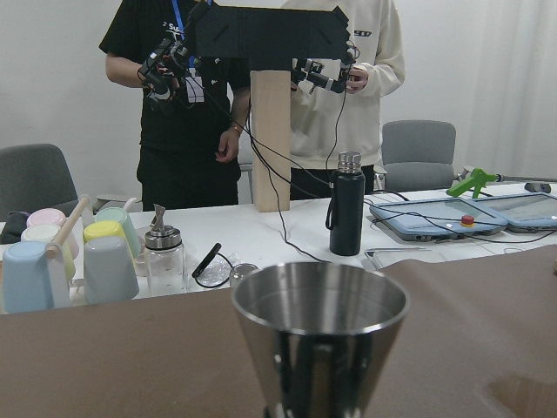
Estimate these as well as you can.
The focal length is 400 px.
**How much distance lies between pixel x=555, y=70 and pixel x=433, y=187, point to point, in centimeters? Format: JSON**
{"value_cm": 101.6}

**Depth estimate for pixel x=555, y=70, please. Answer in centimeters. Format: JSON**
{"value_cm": 237.9}

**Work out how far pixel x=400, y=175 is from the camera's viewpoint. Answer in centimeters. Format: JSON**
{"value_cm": 233.4}

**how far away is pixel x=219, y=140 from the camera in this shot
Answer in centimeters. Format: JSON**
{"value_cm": 147.0}

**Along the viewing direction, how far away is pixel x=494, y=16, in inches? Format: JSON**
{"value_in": 103.6}

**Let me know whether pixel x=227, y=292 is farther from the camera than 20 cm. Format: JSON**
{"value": true}

